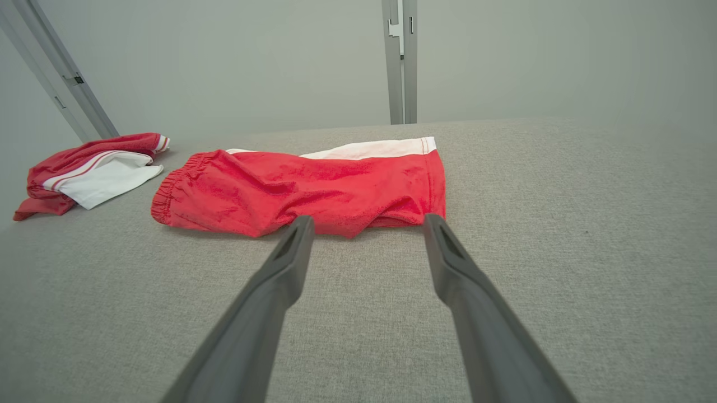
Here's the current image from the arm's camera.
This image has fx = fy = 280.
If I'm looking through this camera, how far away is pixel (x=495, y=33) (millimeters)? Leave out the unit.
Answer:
635
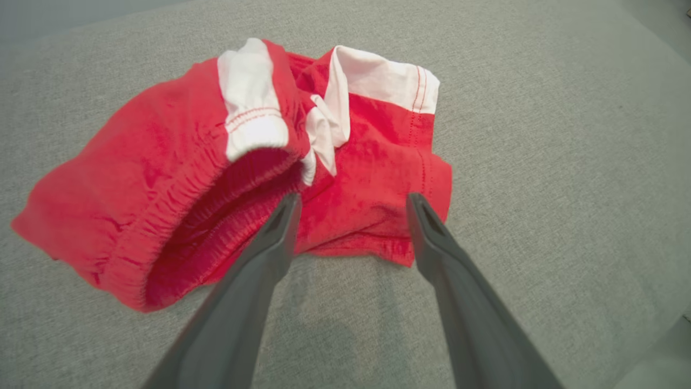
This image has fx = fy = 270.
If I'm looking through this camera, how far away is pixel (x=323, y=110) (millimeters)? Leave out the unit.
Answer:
168
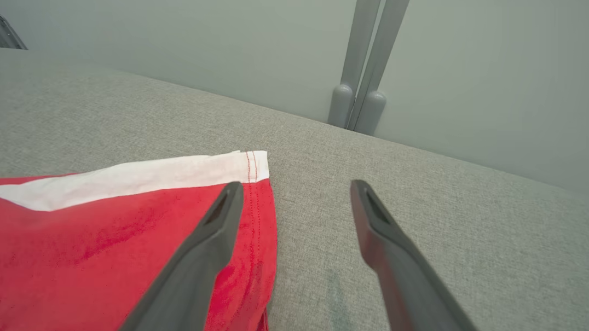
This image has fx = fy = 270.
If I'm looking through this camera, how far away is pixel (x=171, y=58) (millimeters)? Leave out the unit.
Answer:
630
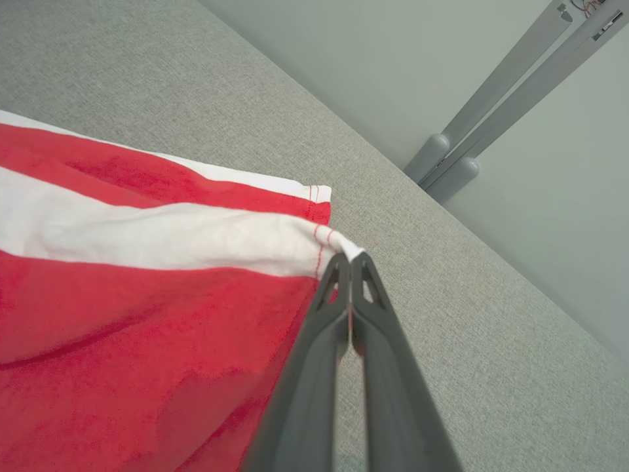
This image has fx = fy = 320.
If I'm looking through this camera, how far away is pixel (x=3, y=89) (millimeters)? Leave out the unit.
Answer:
242
